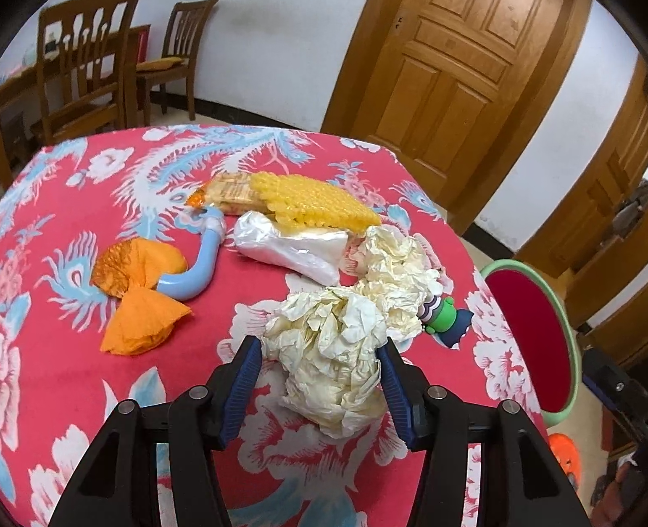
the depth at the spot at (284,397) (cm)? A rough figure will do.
About 11 cm
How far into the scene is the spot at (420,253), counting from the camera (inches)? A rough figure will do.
About 6 in
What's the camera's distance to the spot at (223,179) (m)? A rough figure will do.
About 0.19 m
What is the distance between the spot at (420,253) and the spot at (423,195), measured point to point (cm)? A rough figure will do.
About 19 cm
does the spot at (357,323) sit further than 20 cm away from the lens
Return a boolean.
False
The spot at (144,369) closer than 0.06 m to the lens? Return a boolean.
False
